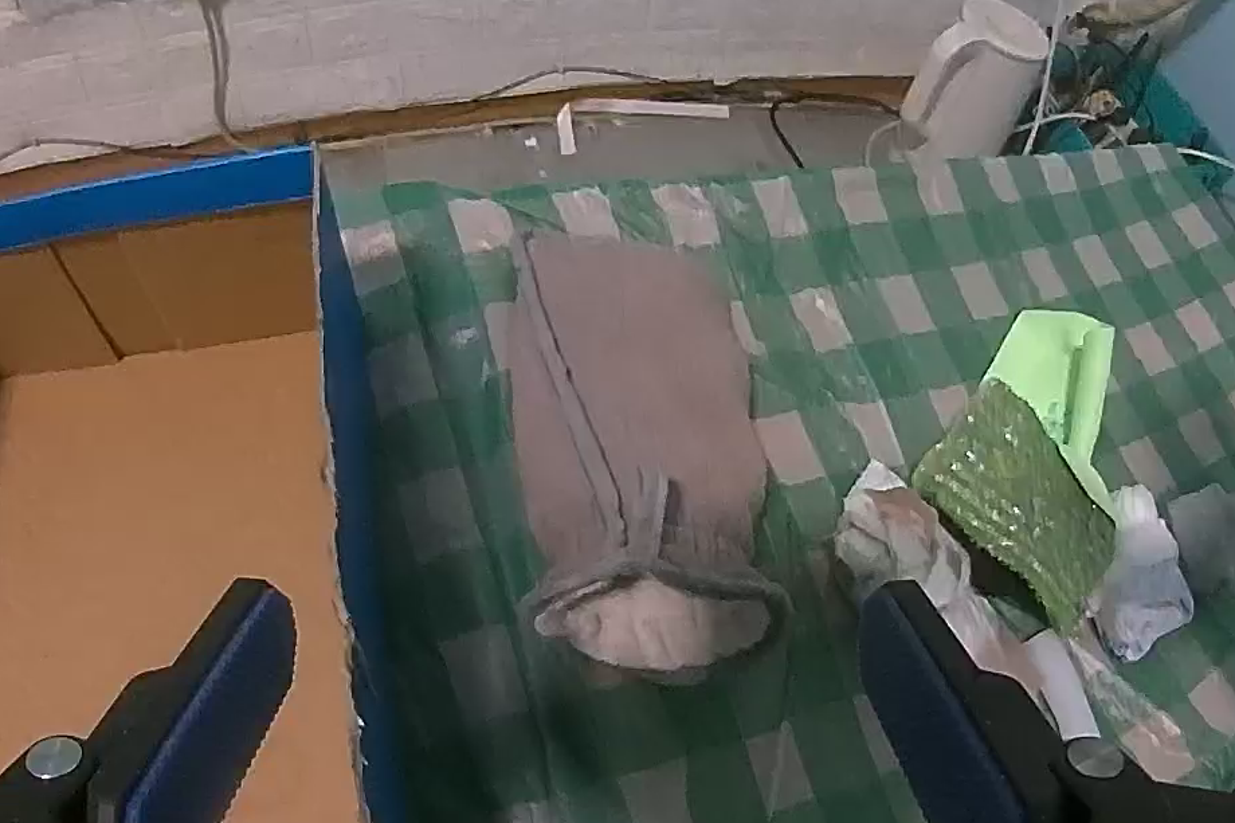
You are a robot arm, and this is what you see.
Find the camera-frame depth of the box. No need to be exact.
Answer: 0.35m
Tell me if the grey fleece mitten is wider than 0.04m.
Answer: yep
